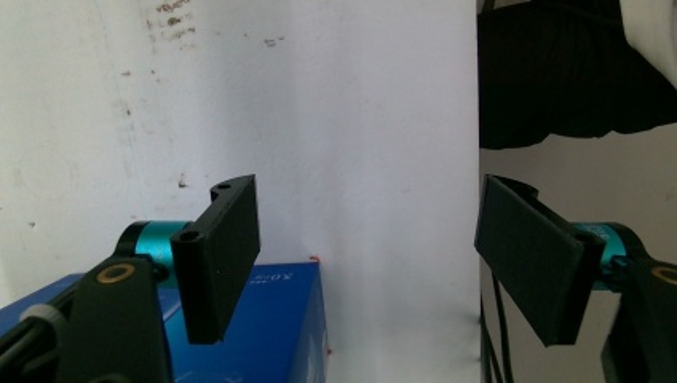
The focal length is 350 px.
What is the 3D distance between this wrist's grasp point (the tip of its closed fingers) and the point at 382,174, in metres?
0.188

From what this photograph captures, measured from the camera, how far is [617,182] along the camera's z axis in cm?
93.1

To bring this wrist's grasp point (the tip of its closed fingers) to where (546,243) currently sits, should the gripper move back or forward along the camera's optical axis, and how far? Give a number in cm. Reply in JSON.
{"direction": "back", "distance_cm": 3.4}

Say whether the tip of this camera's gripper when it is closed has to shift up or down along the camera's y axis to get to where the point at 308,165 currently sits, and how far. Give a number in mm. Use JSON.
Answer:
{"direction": "up", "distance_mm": 25}

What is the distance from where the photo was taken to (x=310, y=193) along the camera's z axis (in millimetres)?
303

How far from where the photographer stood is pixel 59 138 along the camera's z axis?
30.5 centimetres

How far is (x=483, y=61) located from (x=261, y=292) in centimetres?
34.3

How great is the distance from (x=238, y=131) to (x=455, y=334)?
0.271 metres

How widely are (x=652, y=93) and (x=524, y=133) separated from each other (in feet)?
0.418

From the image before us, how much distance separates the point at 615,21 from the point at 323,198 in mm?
346

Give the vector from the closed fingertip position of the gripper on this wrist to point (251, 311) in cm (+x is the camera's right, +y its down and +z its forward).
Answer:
(-7.1, 8.3, 13.2)

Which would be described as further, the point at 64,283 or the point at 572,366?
the point at 572,366

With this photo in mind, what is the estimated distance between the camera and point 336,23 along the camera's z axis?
273mm

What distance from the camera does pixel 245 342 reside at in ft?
0.697

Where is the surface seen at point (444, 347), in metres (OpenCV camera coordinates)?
(0.101, 0.148, 0.328)

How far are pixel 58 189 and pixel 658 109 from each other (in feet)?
2.072

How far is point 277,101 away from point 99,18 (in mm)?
160

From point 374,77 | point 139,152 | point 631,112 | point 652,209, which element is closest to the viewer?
point 374,77

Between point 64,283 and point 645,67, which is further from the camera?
point 645,67

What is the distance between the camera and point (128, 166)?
307mm

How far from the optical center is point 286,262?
1.044 ft

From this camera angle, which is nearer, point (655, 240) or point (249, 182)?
point (249, 182)

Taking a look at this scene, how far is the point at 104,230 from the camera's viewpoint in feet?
1.056

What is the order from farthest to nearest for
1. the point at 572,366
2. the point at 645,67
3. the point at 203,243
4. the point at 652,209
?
the point at 572,366 → the point at 652,209 → the point at 645,67 → the point at 203,243

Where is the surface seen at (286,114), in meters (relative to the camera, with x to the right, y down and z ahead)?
(-0.044, -0.065, 0.290)

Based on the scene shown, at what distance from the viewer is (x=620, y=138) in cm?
90.6

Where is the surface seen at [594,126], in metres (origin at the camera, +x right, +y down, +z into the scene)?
(0.316, -0.080, 0.425)
